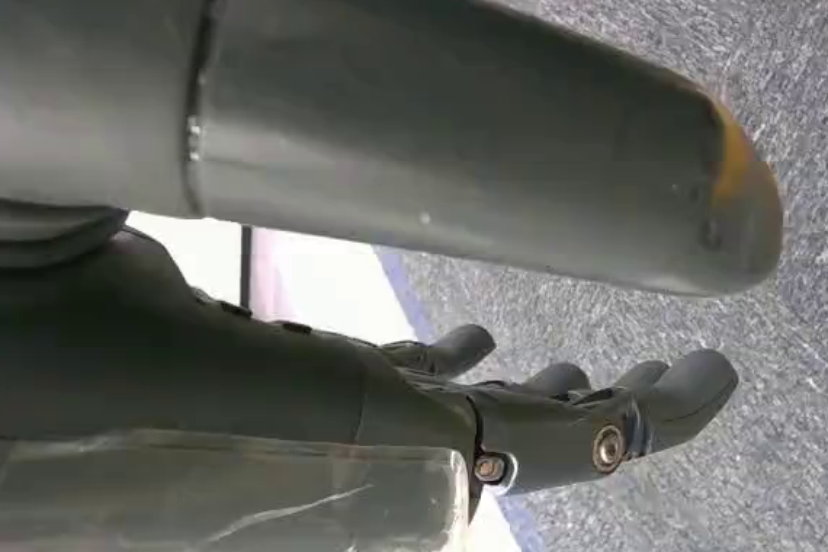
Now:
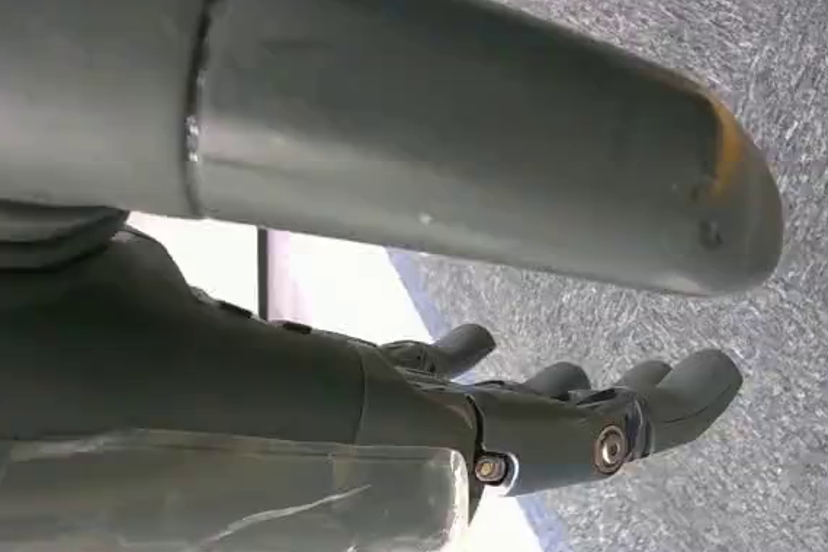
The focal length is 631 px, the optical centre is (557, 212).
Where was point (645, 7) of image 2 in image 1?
[627, 10]
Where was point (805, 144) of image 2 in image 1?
[771, 145]
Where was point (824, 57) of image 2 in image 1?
[790, 63]
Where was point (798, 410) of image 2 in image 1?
[757, 399]
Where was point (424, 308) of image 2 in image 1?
[405, 297]
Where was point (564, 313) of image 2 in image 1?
[540, 304]
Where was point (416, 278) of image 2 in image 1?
[398, 267]
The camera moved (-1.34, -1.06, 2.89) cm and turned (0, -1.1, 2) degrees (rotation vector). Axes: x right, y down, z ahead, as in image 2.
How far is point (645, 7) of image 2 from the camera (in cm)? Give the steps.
Match in image 1: (627, 10)
Lens distortion: small
With the camera's turn undone = (627, 10) rotated by (0, 1.1, -2) degrees = (632, 7)
Disparity in x = 632 - 645 = -13 px
Pixels from centre = 632 - 557 = 75 px
Depth = (focal length * move right - pixels from centre * move ahead) / disparity = (631 * (-1.34) - 75 * 2.89) / (-13) = (-845.54 - 216.75) / (-13) = -1062.29 / (-13) = 81.7 cm
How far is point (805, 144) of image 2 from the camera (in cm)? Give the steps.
Match in image 1: (771, 145)
Lens distortion: small
With the camera's turn undone = (771, 145) rotated by (0, 1.1, -2) degrees = (782, 137)
Disparity in x = 782 - 805 = -23 px
Pixels from centre = 782 - 557 = 225 px
Depth = (focal length * move right - pixels from centre * move ahead) / disparity = (631 * (-1.34) - 225 * 2.89) / (-23) = (-845.54 - 650.25) / (-23) = -1495.79 / (-23) = 65.0 cm
